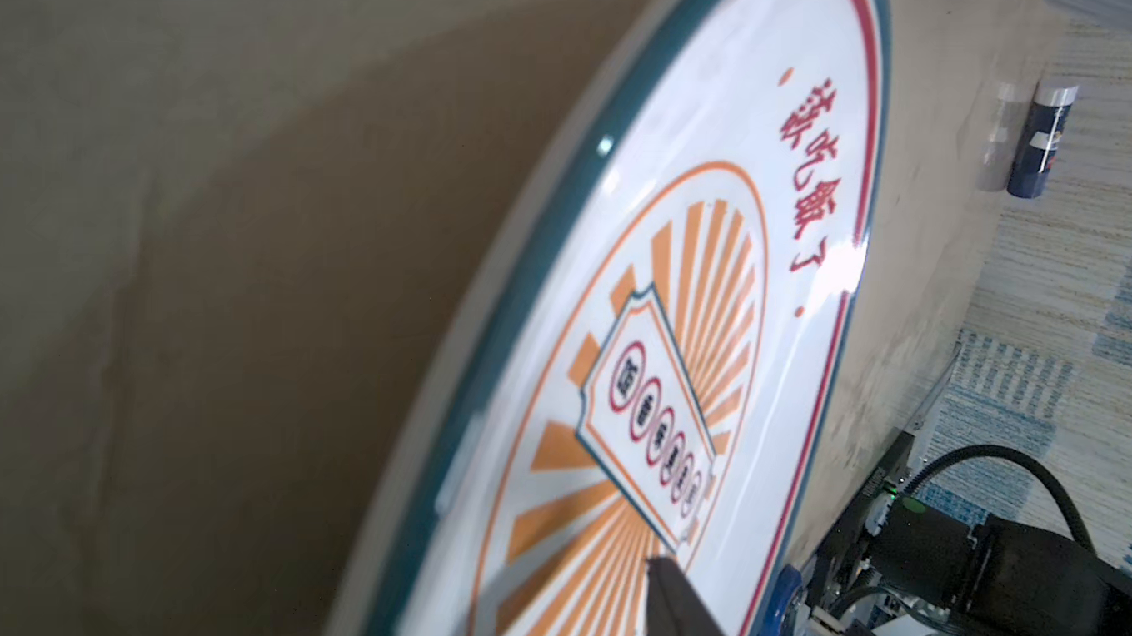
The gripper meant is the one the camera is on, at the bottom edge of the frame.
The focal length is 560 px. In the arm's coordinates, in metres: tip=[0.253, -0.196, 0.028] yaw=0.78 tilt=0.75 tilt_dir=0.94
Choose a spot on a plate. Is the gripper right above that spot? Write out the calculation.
Plate: pixel (610, 434)
Spot straight below the gripper: (527, 593)
Gap right in the image ~ 0.023 m
Gap up in the image ~ 0.017 m
Image right, in the arm's axes = (cos(yaw), sin(yaw)) = (cos(0.78), sin(0.78)) = (0.711, 0.703)
Image up, in the arm's axes = (-sin(yaw), cos(yaw)) = (-0.703, 0.711)
Move = gap right * image right + gap up * image up = 0.023 * (0.711, 0.703) + 0.017 * (-0.703, 0.711) = (0.004, 0.028) m
New position = tip + move = (0.253, -0.196) + (0.004, 0.028) = (0.257, -0.168) m
Distance to move = sqrt(0.004**2 + 0.028**2) = 0.028 m
Lined up (within 0.02 m)? 0.028 >= 0.02, so no
